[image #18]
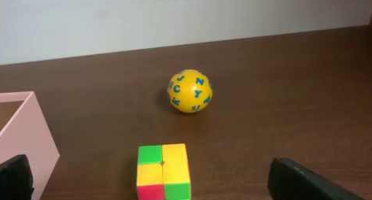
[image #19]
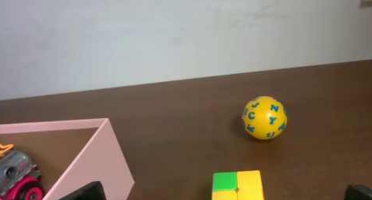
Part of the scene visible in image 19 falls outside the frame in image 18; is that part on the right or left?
left
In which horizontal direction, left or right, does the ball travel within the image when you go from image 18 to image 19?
right
